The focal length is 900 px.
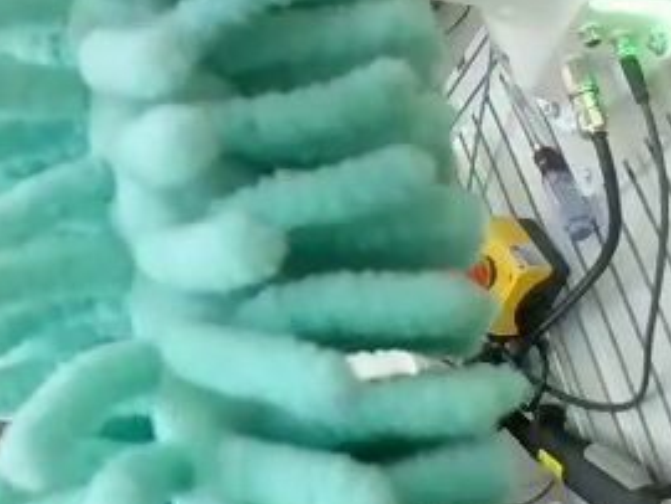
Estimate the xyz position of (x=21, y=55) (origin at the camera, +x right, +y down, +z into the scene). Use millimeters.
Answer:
(-36, -24, 99)

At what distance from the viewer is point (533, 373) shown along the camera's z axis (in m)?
0.786

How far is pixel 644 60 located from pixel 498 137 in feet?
0.714

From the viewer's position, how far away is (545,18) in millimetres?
601

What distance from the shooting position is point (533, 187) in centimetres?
77.2

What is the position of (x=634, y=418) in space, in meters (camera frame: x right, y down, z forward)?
(0.240, 0.127, 0.676)

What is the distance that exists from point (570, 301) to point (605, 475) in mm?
145

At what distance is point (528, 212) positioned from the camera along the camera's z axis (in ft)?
2.567

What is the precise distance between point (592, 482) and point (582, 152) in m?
0.266

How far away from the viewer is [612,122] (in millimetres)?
645

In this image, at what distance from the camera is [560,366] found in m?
0.758

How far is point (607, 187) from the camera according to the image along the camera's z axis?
0.635 metres

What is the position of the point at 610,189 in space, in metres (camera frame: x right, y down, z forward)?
(0.200, -0.048, 0.632)

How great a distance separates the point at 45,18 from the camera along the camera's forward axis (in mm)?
98

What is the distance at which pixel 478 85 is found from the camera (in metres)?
0.848
